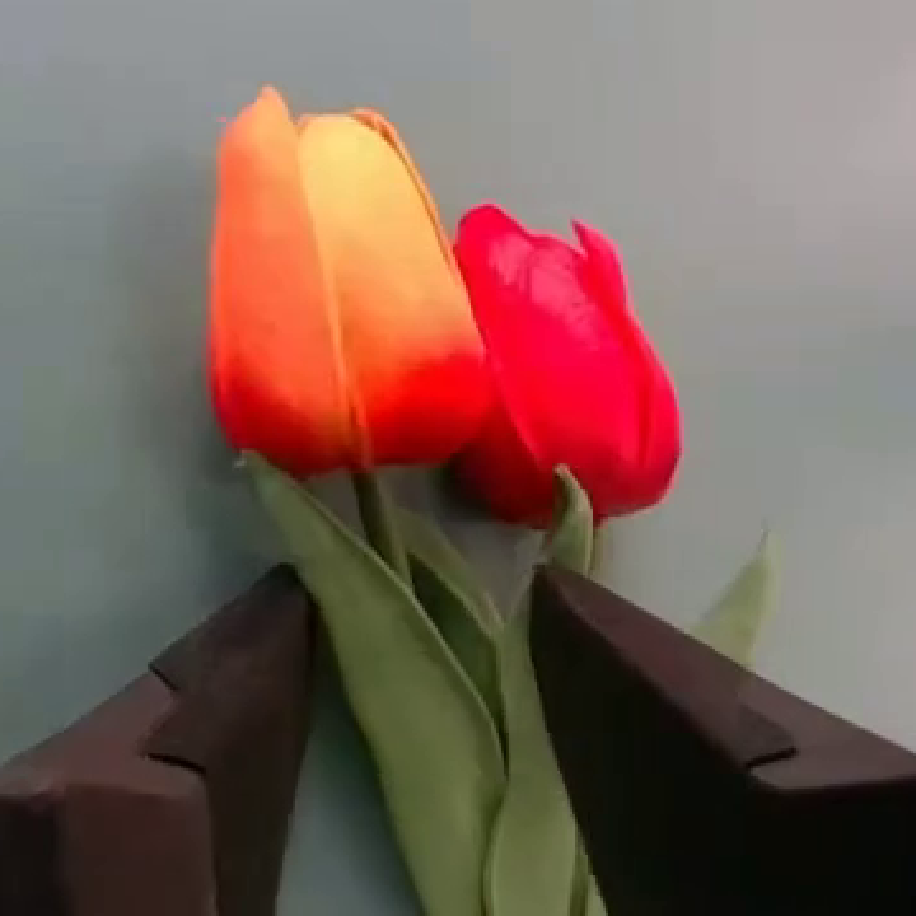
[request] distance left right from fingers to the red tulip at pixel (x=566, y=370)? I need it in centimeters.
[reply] 1.6 centimeters right to line up with the red tulip at pixel (x=566, y=370).
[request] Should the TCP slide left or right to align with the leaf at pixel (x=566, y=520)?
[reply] Should be right.
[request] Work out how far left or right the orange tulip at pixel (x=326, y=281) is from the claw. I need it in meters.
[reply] About 0.013 meters left.
